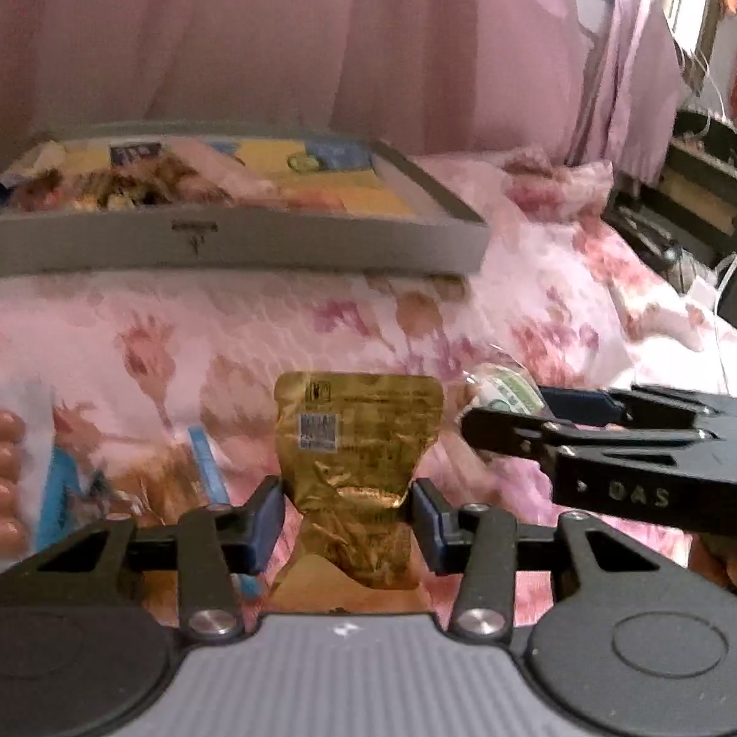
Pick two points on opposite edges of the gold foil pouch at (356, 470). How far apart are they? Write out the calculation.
Actual span ≈ 6.5 cm
Opposite edges: (352, 579), (360, 373)
Apparent span = √((360 - 352)² + (579 - 373)²) = 206 px
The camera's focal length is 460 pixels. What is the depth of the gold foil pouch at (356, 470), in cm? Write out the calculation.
Distance from the camera = focal length × actual span / apparent span = 460 × 6.5 / 206 = 14.5 cm
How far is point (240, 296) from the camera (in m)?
0.232
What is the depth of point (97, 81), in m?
0.385
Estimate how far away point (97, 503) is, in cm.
14.9
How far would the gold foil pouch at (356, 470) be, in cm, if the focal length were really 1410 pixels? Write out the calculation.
Distance from the camera = focal length × actual span / apparent span = 1410 × 6.5 / 206 = 44.5 cm
